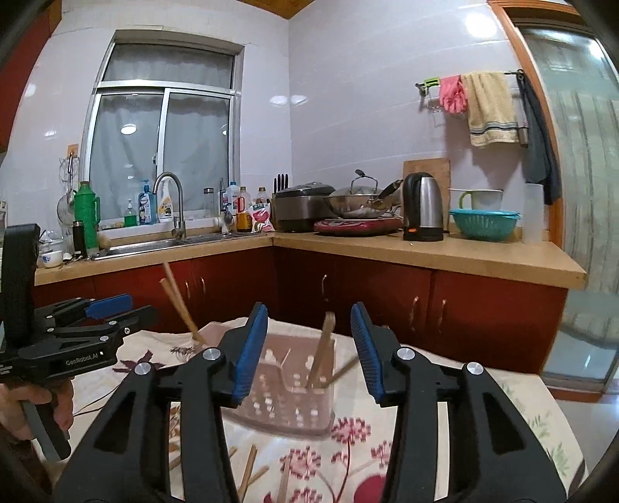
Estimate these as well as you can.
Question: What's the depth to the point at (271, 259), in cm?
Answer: 109.9

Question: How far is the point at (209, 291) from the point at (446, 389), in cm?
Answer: 95.9

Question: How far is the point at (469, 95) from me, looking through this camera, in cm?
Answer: 69.9

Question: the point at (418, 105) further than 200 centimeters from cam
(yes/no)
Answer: no

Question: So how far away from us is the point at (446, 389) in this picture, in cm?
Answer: 6.2

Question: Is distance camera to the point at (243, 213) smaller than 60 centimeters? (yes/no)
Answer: no

